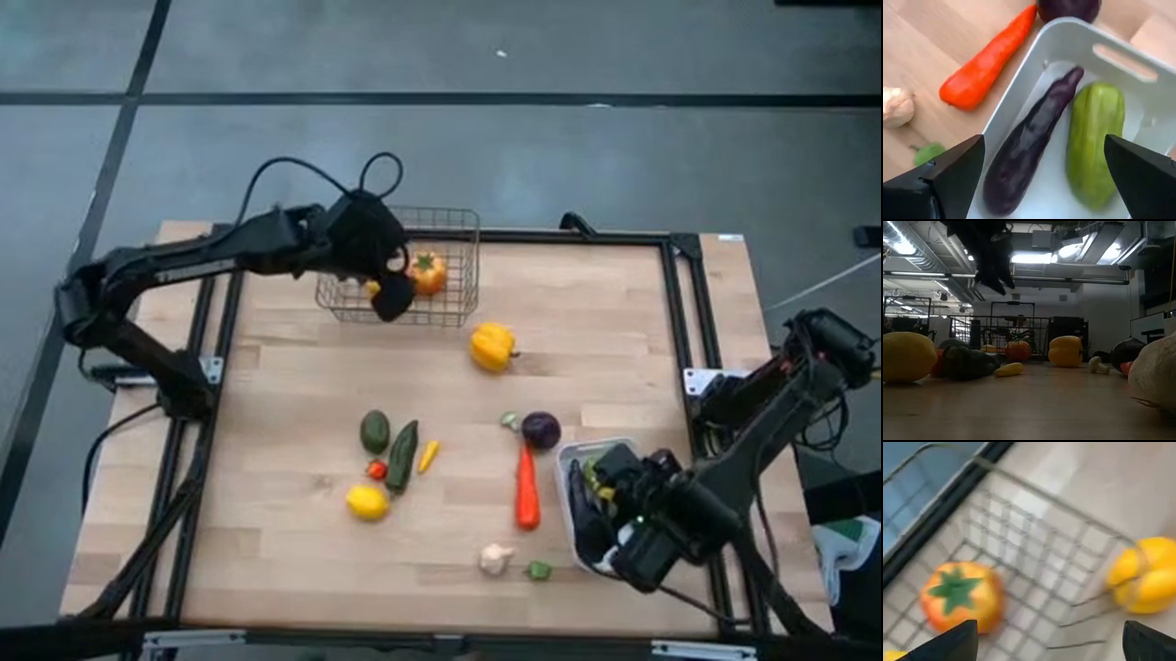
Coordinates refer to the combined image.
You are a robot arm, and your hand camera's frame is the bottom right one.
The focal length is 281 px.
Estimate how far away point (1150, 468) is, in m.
0.41
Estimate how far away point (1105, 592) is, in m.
0.34
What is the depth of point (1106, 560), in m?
0.35
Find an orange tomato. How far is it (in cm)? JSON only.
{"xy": [961, 595], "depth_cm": 25.7}
